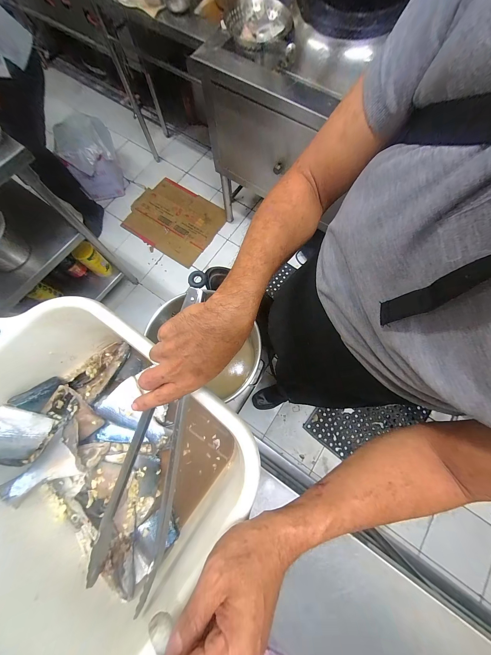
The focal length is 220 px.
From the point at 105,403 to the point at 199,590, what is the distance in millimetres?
303

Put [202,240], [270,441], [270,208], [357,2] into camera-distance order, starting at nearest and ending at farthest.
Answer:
[270,208] < [357,2] < [270,441] < [202,240]

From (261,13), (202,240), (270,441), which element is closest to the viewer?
(261,13)

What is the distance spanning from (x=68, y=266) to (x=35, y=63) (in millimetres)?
868

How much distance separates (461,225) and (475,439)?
241 mm

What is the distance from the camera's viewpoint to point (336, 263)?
274 millimetres

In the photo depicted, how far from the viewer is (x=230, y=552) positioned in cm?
20.8

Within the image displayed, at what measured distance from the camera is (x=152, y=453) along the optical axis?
0.387 meters

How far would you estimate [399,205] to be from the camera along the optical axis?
188 mm

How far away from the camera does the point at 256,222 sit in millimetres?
285

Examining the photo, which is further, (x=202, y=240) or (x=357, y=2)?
(x=202, y=240)

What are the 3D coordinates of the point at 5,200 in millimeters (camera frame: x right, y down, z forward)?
(-863, -456, 791)

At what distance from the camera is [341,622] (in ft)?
1.188

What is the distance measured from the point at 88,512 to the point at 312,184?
58.9cm

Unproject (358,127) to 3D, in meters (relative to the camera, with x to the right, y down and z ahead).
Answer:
(0.117, -0.208, 0.230)

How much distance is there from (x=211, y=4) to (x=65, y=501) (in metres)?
1.584

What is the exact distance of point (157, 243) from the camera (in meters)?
1.499

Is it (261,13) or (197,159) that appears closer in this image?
(261,13)

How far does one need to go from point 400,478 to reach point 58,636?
0.431 metres

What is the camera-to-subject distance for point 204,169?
163.6 centimetres

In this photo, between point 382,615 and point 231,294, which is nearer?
point 231,294

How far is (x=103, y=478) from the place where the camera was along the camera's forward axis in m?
0.359

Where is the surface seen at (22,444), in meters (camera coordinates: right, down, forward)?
(-0.357, 0.187, 0.352)
